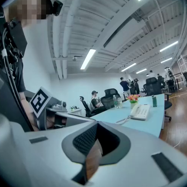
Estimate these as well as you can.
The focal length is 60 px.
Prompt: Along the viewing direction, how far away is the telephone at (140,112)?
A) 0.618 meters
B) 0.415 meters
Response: B) 0.415 meters

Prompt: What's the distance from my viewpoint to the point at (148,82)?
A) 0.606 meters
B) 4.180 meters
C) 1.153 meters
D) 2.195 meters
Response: C) 1.153 meters

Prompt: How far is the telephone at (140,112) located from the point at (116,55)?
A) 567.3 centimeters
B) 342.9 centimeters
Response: B) 342.9 centimeters

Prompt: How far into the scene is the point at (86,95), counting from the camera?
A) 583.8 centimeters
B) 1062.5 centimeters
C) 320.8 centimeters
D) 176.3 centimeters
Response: C) 320.8 centimeters

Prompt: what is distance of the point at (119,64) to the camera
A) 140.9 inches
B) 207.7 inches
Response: A) 140.9 inches

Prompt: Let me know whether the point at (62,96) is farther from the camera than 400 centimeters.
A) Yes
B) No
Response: B) No

